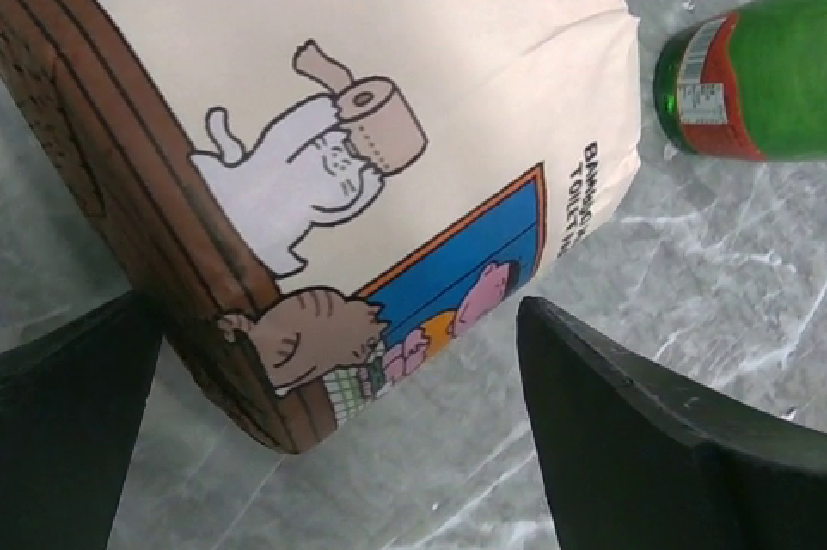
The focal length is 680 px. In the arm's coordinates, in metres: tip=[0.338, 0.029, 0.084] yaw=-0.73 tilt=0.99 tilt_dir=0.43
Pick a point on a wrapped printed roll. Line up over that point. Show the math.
Wrapped printed roll: at (348, 103)
Going straight down, the gripper lands at: (335, 309)
Error right in the picture ≈ -0.017 m
Error up in the picture ≈ 0.038 m
Picture right, in the arm's axes = (cos(yaw), sin(yaw)) = (cos(-0.73), sin(-0.73)) = (0.745, -0.667)
Picture up, in the arm's axes = (-sin(yaw), cos(yaw)) = (0.667, 0.745)
Move = error right × picture right + error up × picture up = -0.017 × (0.745, -0.667) + 0.038 × (0.667, 0.745) = (0.013, 0.040) m
Goal = tip + move = (0.338, 0.029) + (0.013, 0.040) = (0.351, 0.069) m
Length of the move = √(0.013² + 0.040²) = 0.042 m
Lined up before the move (within 0.02 m)? 0.042 ≥ 0.02, so no
